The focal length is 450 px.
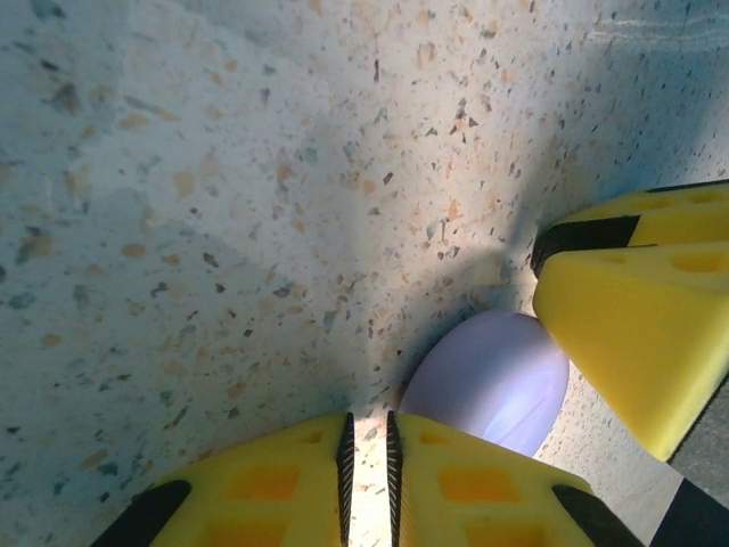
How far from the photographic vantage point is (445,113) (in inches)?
3.19

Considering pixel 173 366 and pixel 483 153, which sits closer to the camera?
pixel 173 366

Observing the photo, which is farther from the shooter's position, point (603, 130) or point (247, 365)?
point (603, 130)

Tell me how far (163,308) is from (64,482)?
2.8cm

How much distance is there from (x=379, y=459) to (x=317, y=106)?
8.2cm

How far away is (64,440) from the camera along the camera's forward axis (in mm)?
59

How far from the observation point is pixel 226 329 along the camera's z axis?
6.8cm

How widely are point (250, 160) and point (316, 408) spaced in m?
0.05

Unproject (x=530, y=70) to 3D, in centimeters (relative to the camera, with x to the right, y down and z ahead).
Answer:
(3.4, -4.2, 9.2)

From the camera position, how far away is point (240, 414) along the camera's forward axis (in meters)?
0.08

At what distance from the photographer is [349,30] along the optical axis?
0.06m

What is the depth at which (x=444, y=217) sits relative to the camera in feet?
0.30

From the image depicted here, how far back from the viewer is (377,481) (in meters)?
0.11

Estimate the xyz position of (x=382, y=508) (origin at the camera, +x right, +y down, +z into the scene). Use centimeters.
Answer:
(0.5, 6.2, 11.5)

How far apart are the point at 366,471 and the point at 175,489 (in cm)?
5.4

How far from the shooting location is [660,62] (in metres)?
0.12

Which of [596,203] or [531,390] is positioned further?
[596,203]
